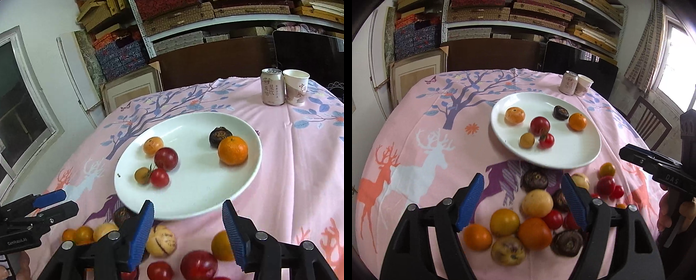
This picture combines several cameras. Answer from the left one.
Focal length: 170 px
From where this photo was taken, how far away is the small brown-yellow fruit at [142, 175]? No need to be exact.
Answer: about 0.27 m
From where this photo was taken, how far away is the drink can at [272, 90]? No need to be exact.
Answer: about 0.35 m
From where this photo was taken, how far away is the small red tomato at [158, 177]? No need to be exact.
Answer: about 0.26 m
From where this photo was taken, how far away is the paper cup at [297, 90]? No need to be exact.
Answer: about 0.31 m
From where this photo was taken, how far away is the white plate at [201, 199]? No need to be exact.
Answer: about 0.22 m
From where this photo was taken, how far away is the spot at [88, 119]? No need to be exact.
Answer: about 1.45 m
